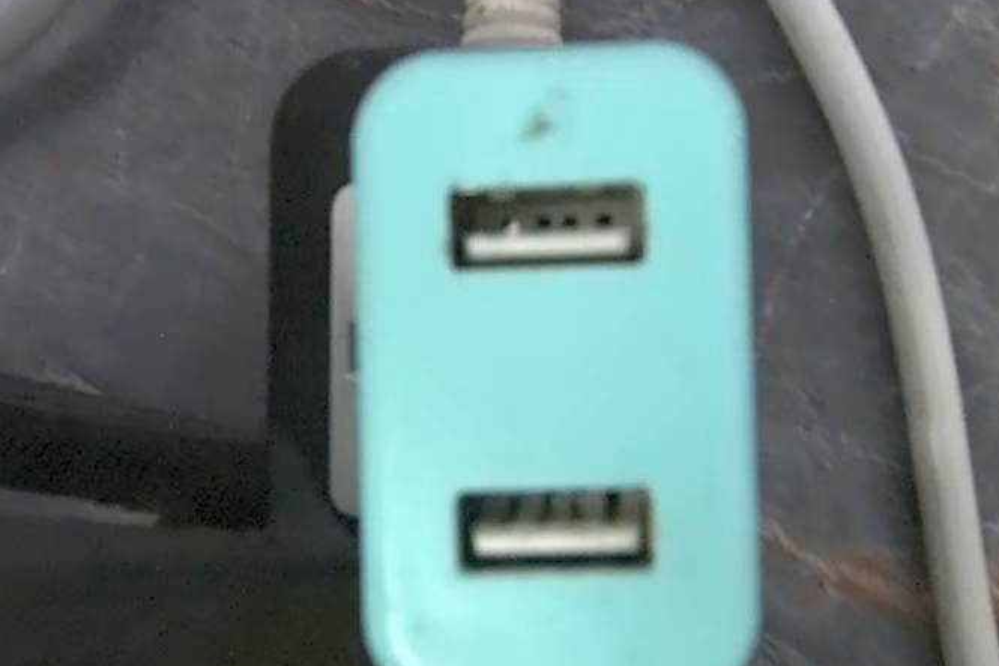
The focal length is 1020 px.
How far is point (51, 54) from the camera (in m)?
0.14
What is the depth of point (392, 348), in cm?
6.5
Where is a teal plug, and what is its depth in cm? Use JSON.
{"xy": [550, 172], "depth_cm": 6.5}
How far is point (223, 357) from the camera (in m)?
0.14
